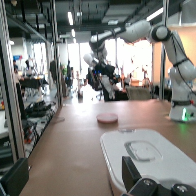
gripper move to the box seen at (154,159) (L/R, U/D, F/B): 20.7cm right, then 13.5cm down, then 27.9cm forward
